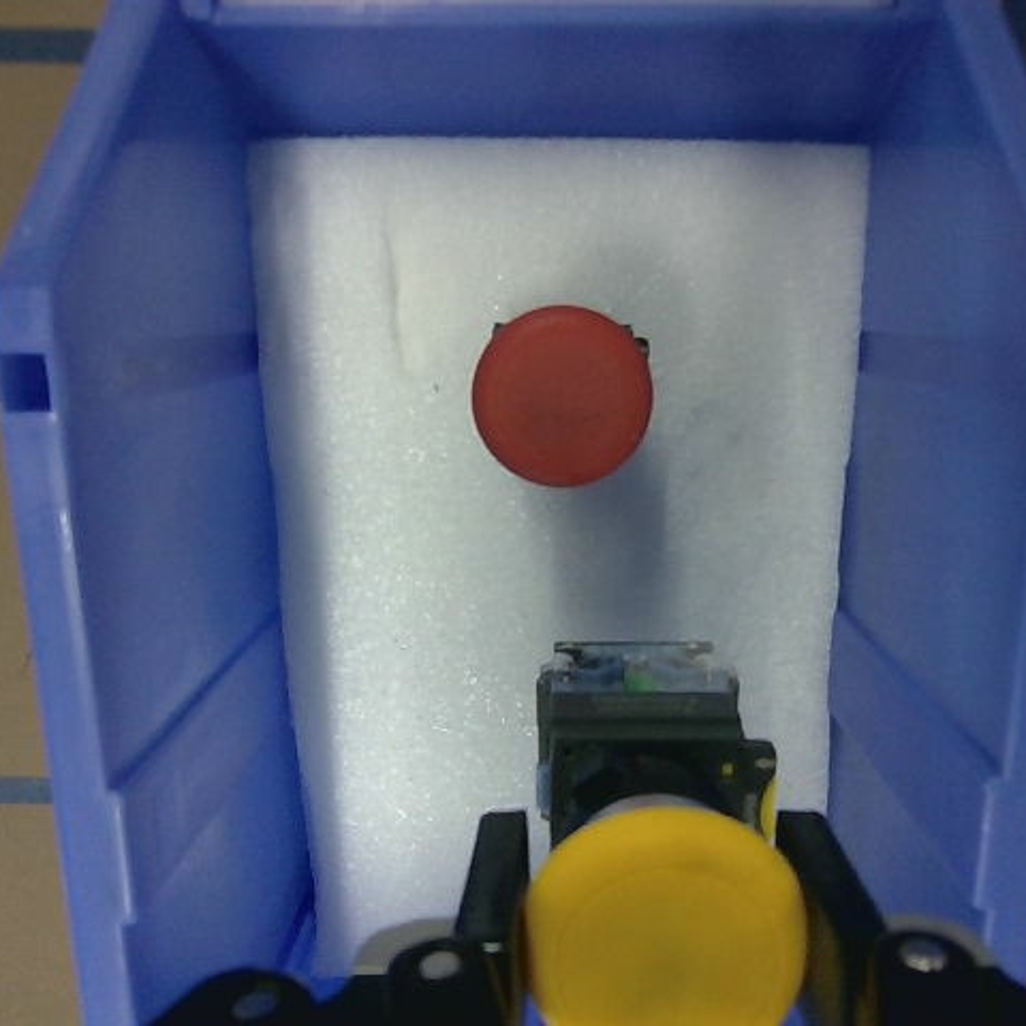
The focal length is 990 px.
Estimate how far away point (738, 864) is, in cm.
13.0
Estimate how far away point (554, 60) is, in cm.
24.6
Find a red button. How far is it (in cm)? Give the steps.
Location: (563, 379)
Endpoints: (562, 306), (562, 486)
Apparent size = 486 - 306 = 180 px
Real size: about 4.0 cm
Distance from the camera = focal length * real size / apparent size = 990 * 4.0 / 180 = 22.0 cm
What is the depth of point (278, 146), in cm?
28.1
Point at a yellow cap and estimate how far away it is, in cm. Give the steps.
Location: (663, 913)
Endpoints: (526, 916), (804, 916)
Apparent size = 804 - 526 = 278 px
Real size: about 3.7 cm
Distance from the camera = focal length * real size / apparent size = 990 * 3.7 / 278 = 13.2 cm
